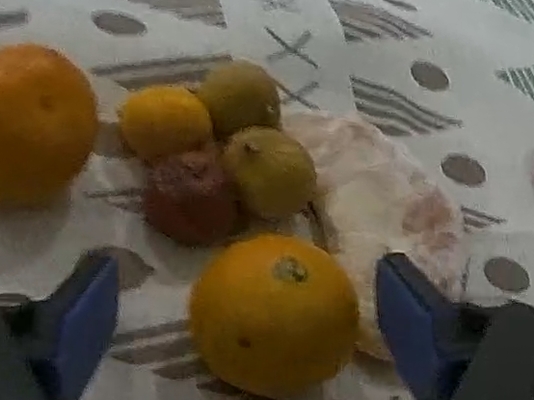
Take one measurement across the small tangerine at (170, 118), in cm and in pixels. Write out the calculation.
Real size ≈ 2.7 cm
Endpoints: (119, 137), (206, 106)
Apparent size = sqrt((206 - 119)^2 + (137 - 106)^2) = 92 px
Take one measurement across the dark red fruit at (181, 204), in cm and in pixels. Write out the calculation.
Real size ≈ 2.6 cm
Endpoints: (144, 219), (234, 185)
Apparent size = sqrt((234 - 144)^2 + (219 - 185)^2) = 96 px
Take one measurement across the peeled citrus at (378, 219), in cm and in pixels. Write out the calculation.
Real size ≈ 3.9 cm
Endpoints: (325, 238), (449, 196)
Apparent size = sqrt((449 - 325)^2 + (238 - 196)^2) = 131 px
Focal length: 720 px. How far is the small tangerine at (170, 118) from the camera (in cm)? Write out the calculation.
Depth = focal length * real size / apparent size = 720 * 2.7 / 92 = 21.1 cm
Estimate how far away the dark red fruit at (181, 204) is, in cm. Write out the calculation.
Depth = focal length * real size / apparent size = 720 * 2.6 / 96 = 19.5 cm
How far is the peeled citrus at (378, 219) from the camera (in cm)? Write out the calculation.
Depth = focal length * real size / apparent size = 720 * 3.9 / 131 = 21.4 cm
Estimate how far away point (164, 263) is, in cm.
18.5
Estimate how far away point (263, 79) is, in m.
0.219
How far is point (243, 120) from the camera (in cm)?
21.3
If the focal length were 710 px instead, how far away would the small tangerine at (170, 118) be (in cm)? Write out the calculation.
Depth = focal length * real size / apparent size = 710 * 2.7 / 92 = 20.8 cm
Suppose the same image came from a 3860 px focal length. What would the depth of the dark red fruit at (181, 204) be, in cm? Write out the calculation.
Depth = focal length * real size / apparent size = 3860 * 2.6 / 96 = 104.5 cm
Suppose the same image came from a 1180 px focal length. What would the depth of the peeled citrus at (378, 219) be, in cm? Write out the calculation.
Depth = focal length * real size / apparent size = 1180 * 3.9 / 131 = 35.1 cm
